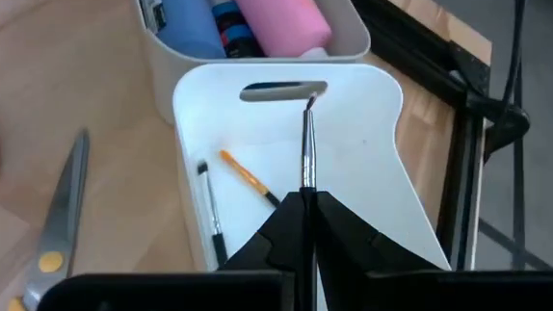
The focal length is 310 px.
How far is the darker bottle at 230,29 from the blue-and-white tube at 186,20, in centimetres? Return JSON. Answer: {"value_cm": 4.0}
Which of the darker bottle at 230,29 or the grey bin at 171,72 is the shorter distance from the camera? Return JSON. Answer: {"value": "grey bin"}
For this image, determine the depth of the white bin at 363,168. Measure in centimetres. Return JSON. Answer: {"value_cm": 22.2}
